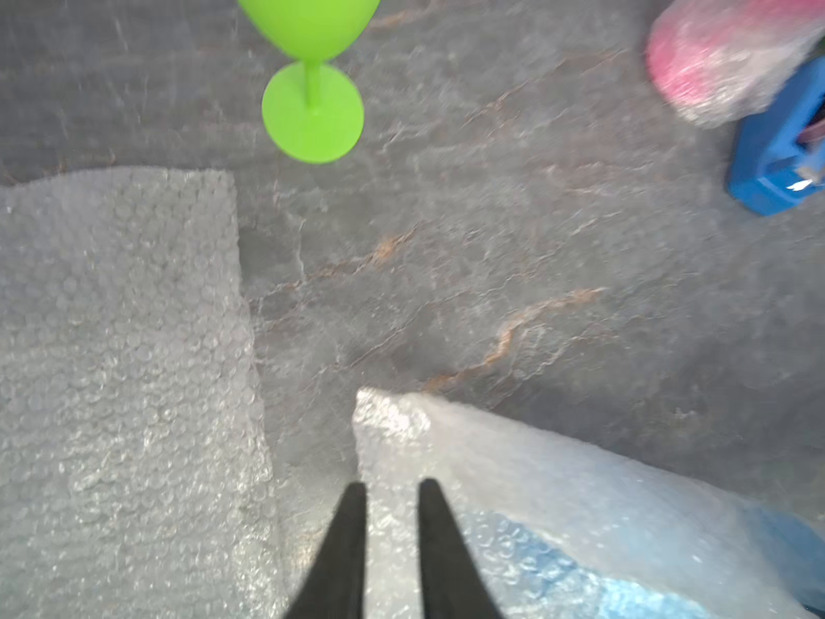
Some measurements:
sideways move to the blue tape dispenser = right 0.342 m
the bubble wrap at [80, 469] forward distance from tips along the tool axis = 0.084 m
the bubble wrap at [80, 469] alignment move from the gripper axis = left 0.186 m, then down 0.091 m
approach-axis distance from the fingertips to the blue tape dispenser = 0.256 m
